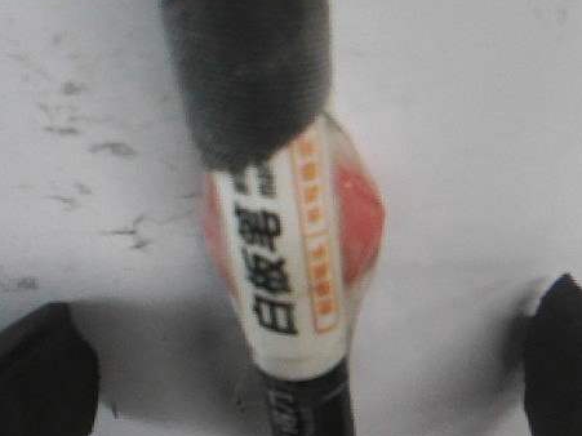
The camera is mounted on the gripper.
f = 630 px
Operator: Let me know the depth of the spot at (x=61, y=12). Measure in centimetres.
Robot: about 9.3 centimetres
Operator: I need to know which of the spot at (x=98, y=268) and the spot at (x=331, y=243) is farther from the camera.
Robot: the spot at (x=98, y=268)
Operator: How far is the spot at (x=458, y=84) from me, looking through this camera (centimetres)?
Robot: about 9.9 centimetres
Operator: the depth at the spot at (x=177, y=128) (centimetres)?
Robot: about 10.2 centimetres
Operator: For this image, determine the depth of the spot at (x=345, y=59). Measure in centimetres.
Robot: about 9.8 centimetres
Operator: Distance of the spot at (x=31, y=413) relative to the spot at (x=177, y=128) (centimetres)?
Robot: about 4.8 centimetres
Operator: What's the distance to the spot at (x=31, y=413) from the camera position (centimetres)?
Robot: about 9.5 centimetres
